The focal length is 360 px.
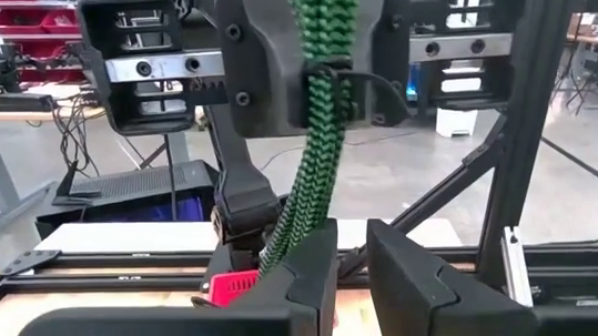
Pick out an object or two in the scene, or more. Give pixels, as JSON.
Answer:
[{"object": "cable", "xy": [312, 139]}]

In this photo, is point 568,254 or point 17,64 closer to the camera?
point 568,254

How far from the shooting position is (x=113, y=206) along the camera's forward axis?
1.120 meters

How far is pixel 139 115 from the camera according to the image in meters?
0.166

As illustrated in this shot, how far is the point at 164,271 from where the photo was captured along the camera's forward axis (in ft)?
1.867

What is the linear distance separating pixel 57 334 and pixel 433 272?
60mm

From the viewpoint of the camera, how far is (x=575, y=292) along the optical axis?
1.599 feet

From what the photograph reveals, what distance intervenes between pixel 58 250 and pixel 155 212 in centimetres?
55.0

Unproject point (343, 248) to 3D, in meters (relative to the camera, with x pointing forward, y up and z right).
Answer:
(0.591, -0.134, 0.074)

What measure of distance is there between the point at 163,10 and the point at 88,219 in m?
1.134

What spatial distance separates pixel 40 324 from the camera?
37mm

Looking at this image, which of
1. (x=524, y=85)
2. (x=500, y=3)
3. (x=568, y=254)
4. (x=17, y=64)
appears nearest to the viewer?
(x=500, y=3)

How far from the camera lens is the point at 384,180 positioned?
2.645 metres

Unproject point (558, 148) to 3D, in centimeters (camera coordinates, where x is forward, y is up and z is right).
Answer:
(272.4, 15.9, 206.5)

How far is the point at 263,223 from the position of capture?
467mm

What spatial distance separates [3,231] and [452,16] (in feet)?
9.717

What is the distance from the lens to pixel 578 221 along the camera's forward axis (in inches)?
78.34

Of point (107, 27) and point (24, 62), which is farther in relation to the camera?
point (24, 62)
